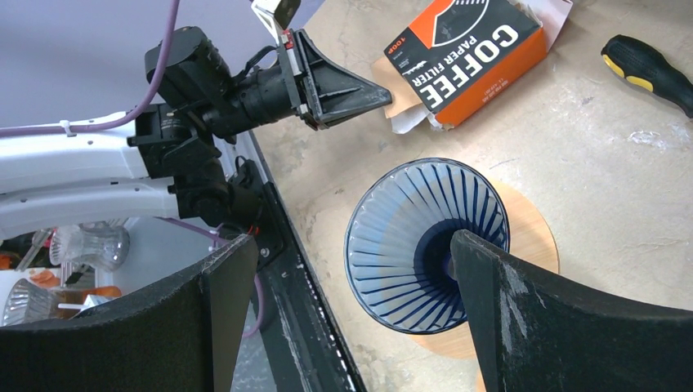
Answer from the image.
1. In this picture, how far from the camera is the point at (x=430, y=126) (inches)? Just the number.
17.4
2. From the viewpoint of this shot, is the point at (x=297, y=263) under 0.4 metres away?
No.
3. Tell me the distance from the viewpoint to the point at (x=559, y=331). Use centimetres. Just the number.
6.8
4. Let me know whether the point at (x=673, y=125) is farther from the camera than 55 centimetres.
No.
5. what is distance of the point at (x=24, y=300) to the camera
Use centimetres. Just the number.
60.9
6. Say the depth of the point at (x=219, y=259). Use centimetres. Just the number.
10.9
